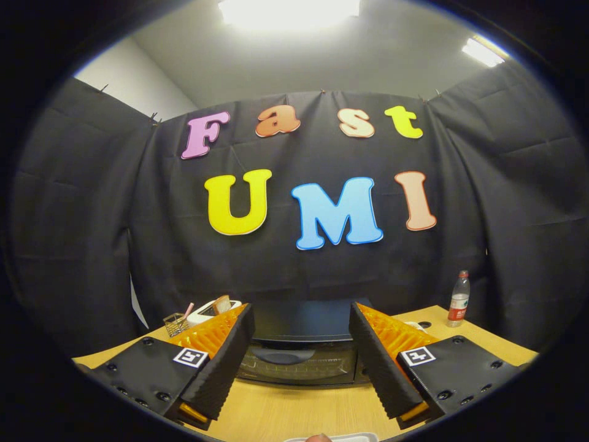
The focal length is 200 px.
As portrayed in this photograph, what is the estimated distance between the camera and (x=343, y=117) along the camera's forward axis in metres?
0.900

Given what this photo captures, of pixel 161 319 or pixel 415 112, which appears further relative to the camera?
pixel 415 112

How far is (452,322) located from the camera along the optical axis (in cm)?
38.6

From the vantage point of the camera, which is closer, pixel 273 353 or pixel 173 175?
pixel 273 353

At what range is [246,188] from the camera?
85.2cm

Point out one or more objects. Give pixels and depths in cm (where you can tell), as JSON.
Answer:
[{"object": "plastic bottle", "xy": [459, 299], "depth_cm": 39.4}, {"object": "small wire basket", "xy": [175, 323]}, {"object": "white dish", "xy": [355, 438]}, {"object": "toaster oven", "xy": [300, 353], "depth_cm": 25.6}]

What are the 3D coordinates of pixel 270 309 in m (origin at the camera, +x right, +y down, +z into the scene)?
(-0.062, 0.255, 0.460)

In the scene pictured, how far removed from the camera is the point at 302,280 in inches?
29.28

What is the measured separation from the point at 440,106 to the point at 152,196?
1767mm

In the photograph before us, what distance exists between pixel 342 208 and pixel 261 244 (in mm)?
363

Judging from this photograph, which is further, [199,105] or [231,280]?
[199,105]

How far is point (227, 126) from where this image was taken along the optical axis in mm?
946

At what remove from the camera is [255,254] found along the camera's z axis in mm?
781

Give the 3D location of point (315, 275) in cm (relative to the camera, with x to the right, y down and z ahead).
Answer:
(7.8, 24.2, 74.3)

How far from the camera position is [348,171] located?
824 millimetres

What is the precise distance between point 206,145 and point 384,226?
97.8 centimetres

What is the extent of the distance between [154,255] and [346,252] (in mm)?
893

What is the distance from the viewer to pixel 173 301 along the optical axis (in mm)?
750
